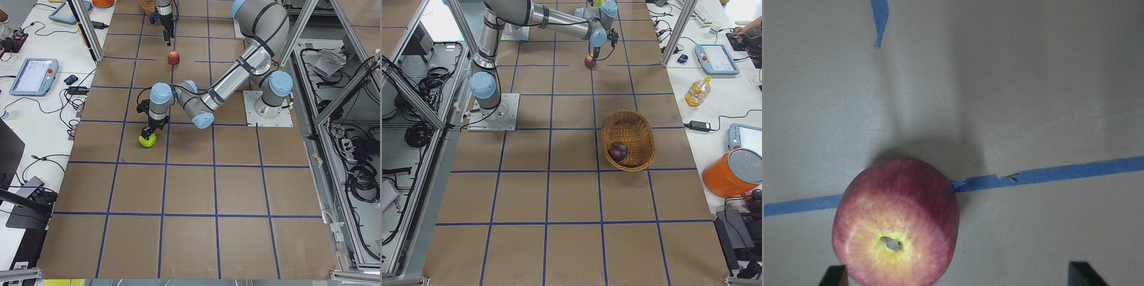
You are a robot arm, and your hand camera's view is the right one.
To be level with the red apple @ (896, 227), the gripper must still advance 3.0 centimetres.
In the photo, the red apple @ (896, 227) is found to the left of the gripper.
